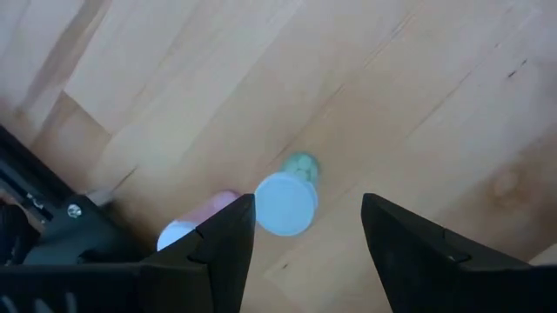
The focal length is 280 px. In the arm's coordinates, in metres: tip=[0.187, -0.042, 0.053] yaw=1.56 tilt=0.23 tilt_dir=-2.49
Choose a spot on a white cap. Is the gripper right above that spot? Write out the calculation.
White cap: pixel (287, 201)
Where the gripper would land: (307, 203)
Gap right in the picture ~ -0.008 m
Gap up in the picture ~ 0.001 m
Picture right, in the arm's axes = (cos(yaw), sin(yaw)) = (cos(1.56), sin(1.56)) = (0.011, 1.000)
Picture up, in the arm's axes = (-sin(yaw), cos(yaw)) = (-1.000, 0.011)
Move = gap right * picture right + gap up * picture up = -0.008 * (0.011, 1.000) + 0.001 * (-1.000, 0.011) = (-0.001, -0.008) m
New position = tip + move = (0.187, -0.042) + (-0.001, -0.008) = (0.186, -0.050) m
Distance to move = sqrt((-0.001)**2 + (-0.008)**2) = 0.008 m
Lined up (within 0.02 m)? 0.008 < 0.02, so yes
